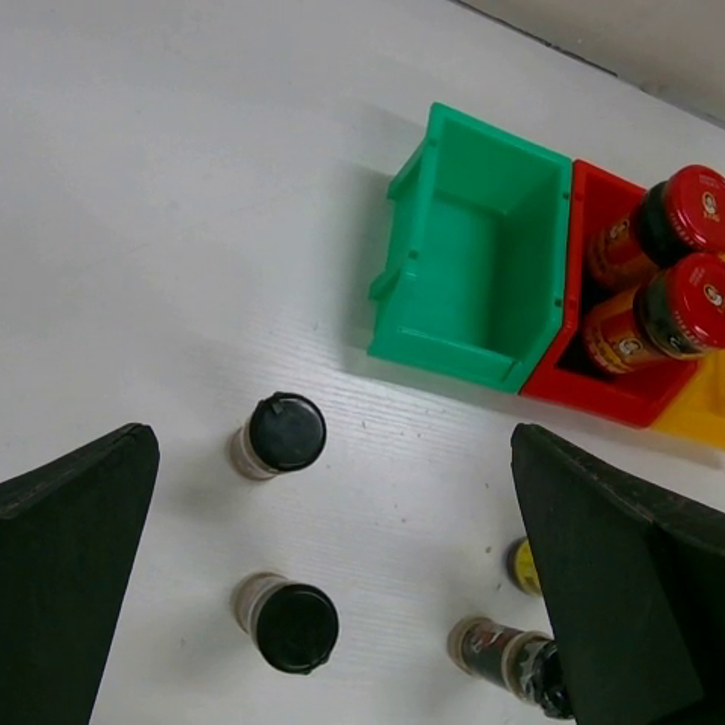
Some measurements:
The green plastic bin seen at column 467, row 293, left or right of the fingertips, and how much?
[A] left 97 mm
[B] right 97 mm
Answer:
B
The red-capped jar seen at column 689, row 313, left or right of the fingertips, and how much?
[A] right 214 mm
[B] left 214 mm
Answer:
A
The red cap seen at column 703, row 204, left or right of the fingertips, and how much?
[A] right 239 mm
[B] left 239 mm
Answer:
A
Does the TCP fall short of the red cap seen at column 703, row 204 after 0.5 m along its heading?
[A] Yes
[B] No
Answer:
B
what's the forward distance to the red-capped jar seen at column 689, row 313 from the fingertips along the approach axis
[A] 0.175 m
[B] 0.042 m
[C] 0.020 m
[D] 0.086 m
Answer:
A
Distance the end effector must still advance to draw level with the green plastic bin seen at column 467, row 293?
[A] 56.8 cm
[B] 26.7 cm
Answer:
B
